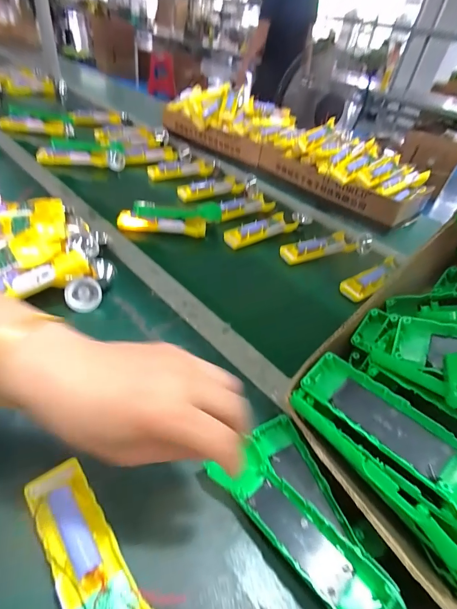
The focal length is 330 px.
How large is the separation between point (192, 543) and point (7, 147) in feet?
3.045

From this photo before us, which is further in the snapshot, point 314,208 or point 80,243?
point 314,208

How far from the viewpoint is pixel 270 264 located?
682 millimetres

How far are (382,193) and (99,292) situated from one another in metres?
0.636

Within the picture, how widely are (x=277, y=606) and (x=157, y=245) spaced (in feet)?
1.811

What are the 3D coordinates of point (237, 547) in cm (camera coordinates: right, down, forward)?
(0.7, 20.0, 26.8)

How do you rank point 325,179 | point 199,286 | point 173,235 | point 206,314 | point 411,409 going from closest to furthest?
point 411,409
point 206,314
point 173,235
point 199,286
point 325,179

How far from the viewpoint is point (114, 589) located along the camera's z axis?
22.6 centimetres

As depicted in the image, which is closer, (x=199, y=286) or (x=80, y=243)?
(x=80, y=243)

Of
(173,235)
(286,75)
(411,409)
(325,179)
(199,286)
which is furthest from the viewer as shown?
(286,75)

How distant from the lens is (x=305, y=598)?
10.03 inches

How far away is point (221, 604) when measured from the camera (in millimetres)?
245

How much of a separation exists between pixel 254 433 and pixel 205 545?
3.98 inches

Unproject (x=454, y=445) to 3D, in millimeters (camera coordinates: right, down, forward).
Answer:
(163, 102, 236)

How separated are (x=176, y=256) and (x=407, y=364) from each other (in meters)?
0.488

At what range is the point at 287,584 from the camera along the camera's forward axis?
0.847ft

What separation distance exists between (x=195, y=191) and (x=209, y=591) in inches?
27.29

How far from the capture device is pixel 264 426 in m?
0.339

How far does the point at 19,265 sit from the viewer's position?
0.411 meters

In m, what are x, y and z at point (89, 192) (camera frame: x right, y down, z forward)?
(-0.360, -0.292, 0.848)

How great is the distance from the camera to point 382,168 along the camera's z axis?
29.44 inches

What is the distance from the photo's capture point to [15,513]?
0.273m

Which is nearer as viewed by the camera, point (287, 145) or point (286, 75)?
point (287, 145)
